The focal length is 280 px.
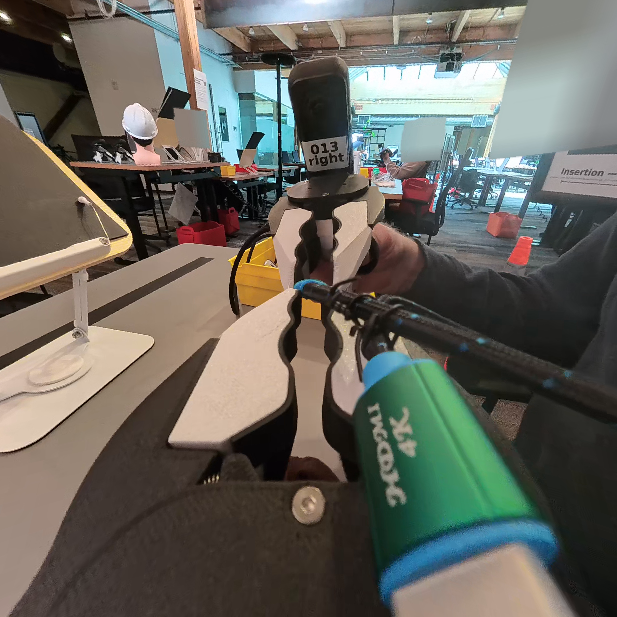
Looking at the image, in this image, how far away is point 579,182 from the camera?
1.779 ft

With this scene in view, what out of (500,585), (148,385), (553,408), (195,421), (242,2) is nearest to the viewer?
(500,585)

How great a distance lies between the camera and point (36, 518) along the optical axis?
0.25 metres

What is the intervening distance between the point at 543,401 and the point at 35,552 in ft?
1.54

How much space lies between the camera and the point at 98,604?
38mm

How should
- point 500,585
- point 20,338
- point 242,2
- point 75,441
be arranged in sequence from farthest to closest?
point 242,2 → point 20,338 → point 75,441 → point 500,585

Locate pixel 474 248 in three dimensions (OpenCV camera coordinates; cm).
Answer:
(205.3, -73.9, 343.1)

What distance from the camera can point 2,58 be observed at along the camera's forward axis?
5020mm

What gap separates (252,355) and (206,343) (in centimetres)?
1.8

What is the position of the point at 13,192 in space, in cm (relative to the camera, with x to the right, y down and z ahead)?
(-37.4, -14.6, 35.4)

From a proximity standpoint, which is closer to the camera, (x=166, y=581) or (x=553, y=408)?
(x=166, y=581)

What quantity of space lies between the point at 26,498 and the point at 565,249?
3.402 ft

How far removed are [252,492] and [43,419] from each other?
0.44 metres

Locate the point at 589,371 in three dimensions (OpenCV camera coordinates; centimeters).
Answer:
(25.7, 5.8, 25.0)

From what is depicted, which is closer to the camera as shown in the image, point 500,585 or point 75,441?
point 500,585

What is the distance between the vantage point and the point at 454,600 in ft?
0.12

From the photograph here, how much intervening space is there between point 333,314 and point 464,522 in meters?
0.08

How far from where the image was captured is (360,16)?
3.27m

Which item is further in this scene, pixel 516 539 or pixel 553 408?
pixel 553 408

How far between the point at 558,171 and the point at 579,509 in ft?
2.15

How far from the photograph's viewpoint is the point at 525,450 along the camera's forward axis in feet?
0.86

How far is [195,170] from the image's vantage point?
2826mm

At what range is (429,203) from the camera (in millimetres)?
2425
